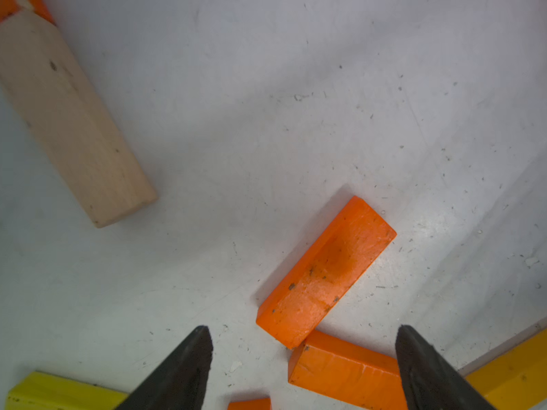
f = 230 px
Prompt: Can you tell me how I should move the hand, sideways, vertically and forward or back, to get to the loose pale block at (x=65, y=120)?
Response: 11.0 cm to the left, 7.3 cm up and 5.2 cm forward

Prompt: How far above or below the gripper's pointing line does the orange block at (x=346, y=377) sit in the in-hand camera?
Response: 6.2 cm down

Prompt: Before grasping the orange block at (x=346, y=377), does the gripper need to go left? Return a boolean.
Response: false

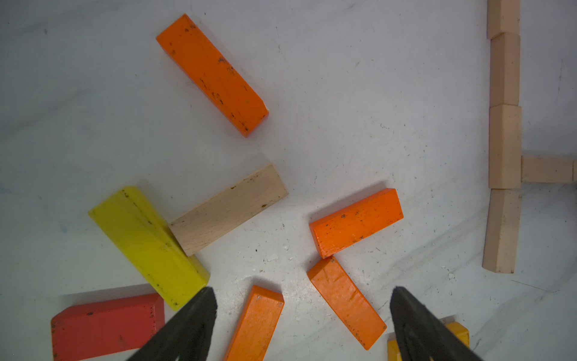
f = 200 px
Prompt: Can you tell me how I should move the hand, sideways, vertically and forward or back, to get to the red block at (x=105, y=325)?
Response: 13.3 cm to the left, 5.8 cm down and 2.1 cm forward

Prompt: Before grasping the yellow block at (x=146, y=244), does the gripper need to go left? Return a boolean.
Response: true

